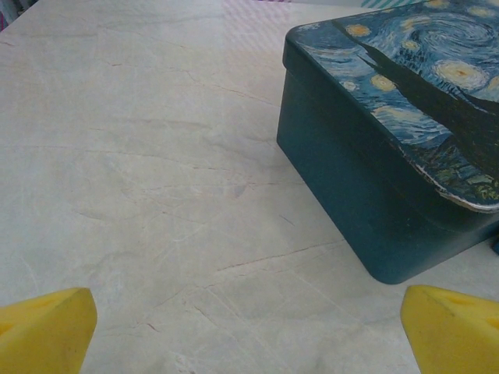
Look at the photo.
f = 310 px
In this image, the depth of the dark-blue starry-night-print tin box at <388, 132> is roughly 0.12 metres.
Laterally, the dark-blue starry-night-print tin box at <388, 132> lies away from the gripper tips by 0.05 metres right.
The tool-frame vertical offset from the gripper line to the dark-blue starry-night-print tin box at <388, 132> comes out to 0.04 metres up.
